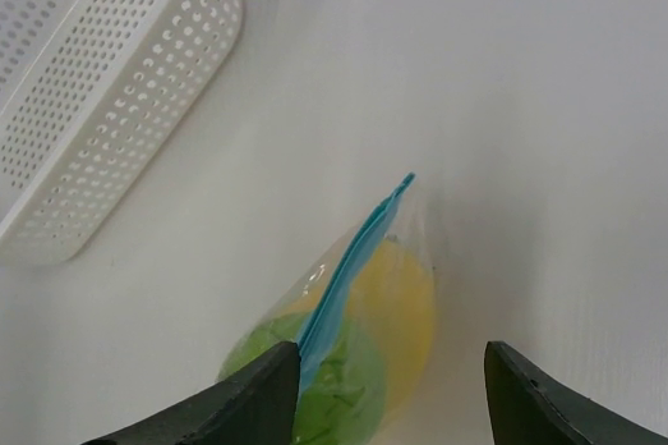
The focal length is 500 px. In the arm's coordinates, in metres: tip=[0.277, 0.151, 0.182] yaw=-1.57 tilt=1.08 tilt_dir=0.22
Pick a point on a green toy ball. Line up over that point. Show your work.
Green toy ball: at (340, 412)
Spot straight below the gripper: (495, 359)
Offset right in the picture: about -0.044 m
Offset up in the picture: about -0.023 m
Picture right, in the arm's axes = (cos(yaw), sin(yaw)) = (cos(-1.57), sin(-1.57)) = (0.001, -1.000)
Picture up, in the arm's axes = (-sin(yaw), cos(yaw)) = (1.000, 0.001)
Move = offset right * picture right + offset up * picture up = -0.044 * (0.001, -1.000) + (-0.023) * (1.000, 0.001) = (-0.023, 0.044) m
Goal = tip + move = (0.277, 0.151) + (-0.023, 0.044) = (0.254, 0.195) m
Length of the move = sqrt((-0.023)^2 + 0.044^2) = 0.050 m
Lined up to begin with (within 0.02 m)? 0.050 >= 0.02, so no
